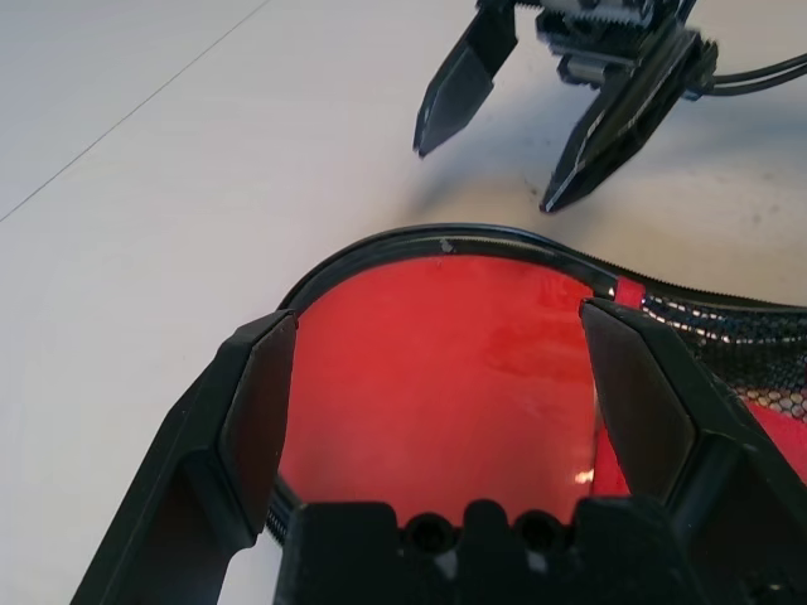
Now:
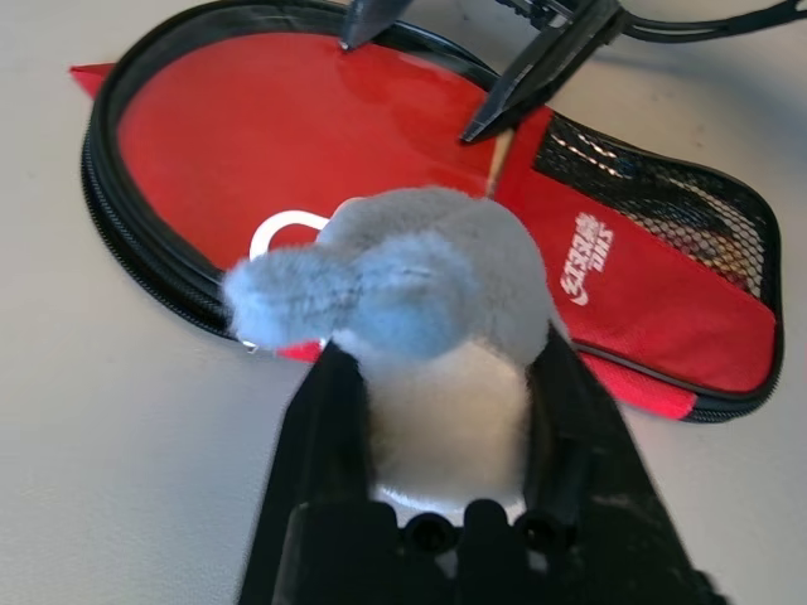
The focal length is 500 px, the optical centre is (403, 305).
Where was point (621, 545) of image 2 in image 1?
on the gripper
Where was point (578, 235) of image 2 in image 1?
hidden
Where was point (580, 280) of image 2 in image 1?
hidden
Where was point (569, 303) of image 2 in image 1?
hidden
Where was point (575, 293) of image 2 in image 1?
hidden
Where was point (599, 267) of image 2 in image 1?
hidden
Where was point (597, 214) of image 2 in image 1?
hidden
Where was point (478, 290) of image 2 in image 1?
out of view
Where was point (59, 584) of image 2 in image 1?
out of view
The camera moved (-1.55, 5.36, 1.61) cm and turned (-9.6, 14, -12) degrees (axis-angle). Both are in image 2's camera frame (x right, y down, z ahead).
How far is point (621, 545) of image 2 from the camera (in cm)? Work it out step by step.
In image 1: it moves with the camera, so can't triangulate
Depth ≈ 6.0 cm
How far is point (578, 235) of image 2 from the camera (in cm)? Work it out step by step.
In image 1: hidden, so can't triangulate
Depth ≈ 20.0 cm
